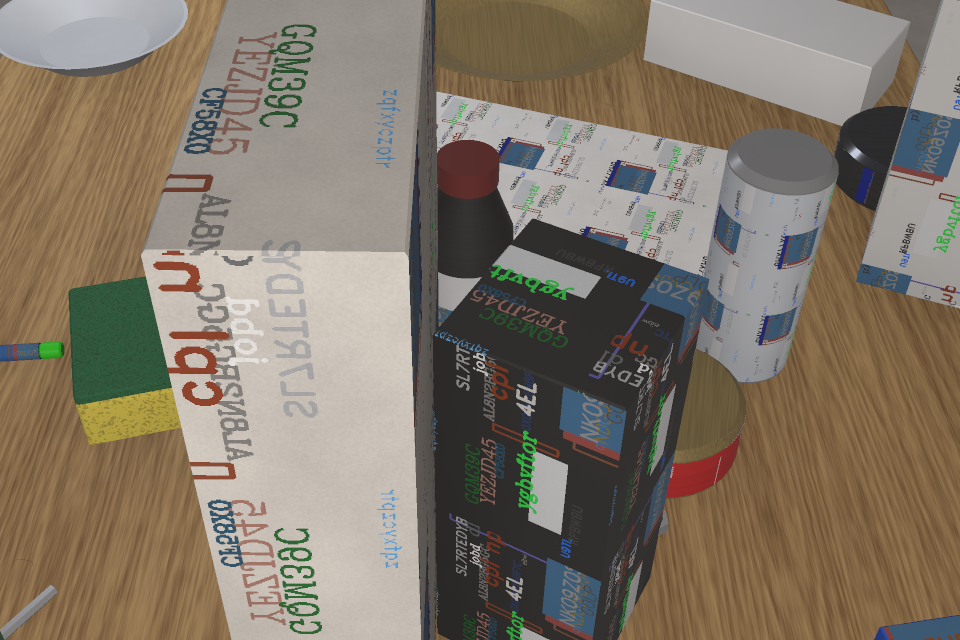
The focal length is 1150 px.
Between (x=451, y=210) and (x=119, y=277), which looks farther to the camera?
(x=119, y=277)

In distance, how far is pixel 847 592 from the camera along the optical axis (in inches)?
20.81

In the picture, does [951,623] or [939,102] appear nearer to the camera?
[951,623]

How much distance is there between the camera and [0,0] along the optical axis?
2.371m

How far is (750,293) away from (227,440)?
0.371m

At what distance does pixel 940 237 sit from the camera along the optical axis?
25.57 inches

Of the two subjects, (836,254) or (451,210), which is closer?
(451,210)

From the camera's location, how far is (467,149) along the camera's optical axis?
54.7 cm

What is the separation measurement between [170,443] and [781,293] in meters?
0.319

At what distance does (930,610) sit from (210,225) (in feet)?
1.364

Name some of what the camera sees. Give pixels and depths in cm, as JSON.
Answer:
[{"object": "sponge", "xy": [119, 362], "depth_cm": 57.9}, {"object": "can", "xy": [764, 248], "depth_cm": 55.9}]

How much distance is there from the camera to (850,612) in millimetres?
521

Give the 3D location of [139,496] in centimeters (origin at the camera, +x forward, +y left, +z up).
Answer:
(56.3, 16.6, -8.6)

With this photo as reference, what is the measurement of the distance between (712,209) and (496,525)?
0.338 meters

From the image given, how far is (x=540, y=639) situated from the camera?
1.538 feet

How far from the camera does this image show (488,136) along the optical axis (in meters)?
0.764

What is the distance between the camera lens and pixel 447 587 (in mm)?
480

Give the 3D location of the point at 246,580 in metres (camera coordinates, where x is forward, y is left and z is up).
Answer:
(0.303, 0.061, -0.069)
